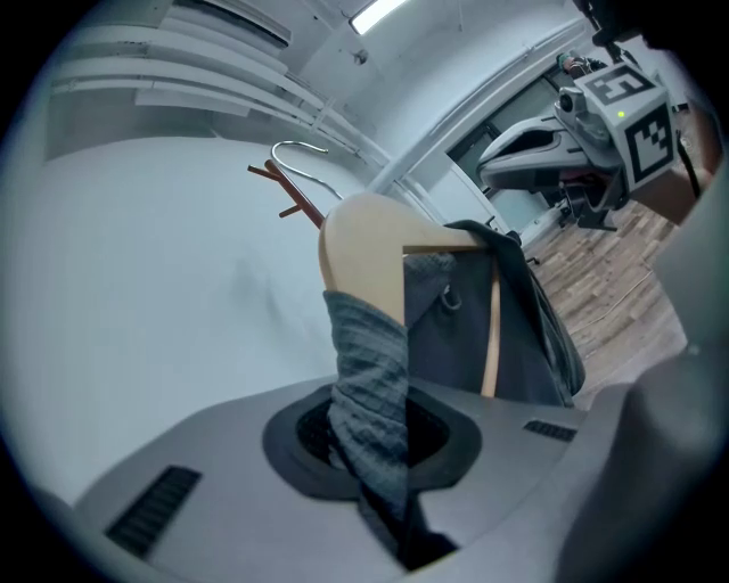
depth diff the spot at pixel <445, 196> - the spot at pixel <496, 153>:
1.6 metres.
depth gap the spot at pixel <458, 166> vs the spot at pixel <481, 167>:
1.4 metres.
the spot at pixel <450, 190> observed depth:
1.7 metres.
distance camera to the spot at pixel <447, 167>:
1.6 metres.
